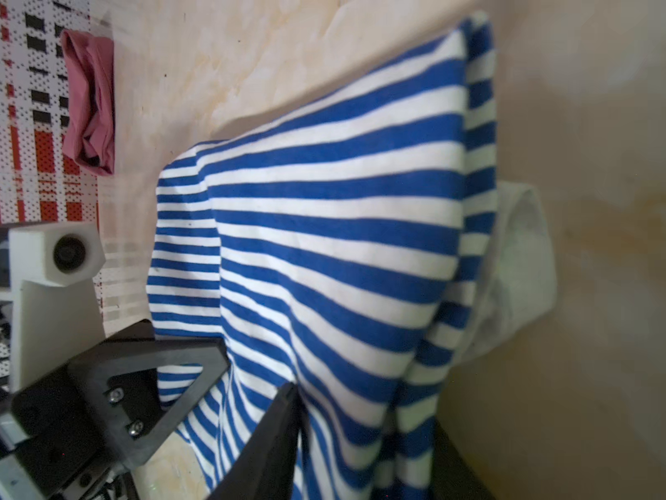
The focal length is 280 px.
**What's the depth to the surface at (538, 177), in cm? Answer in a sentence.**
The z-distance from the camera to the surface at (538, 177) is 7 cm.

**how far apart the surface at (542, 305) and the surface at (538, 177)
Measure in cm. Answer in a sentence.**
The surface at (542, 305) and the surface at (538, 177) are 3 cm apart.

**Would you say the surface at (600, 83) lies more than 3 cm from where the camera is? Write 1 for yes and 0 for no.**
1

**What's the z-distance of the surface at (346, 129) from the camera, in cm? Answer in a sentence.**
The camera sees the surface at (346, 129) at a depth of 7 cm.

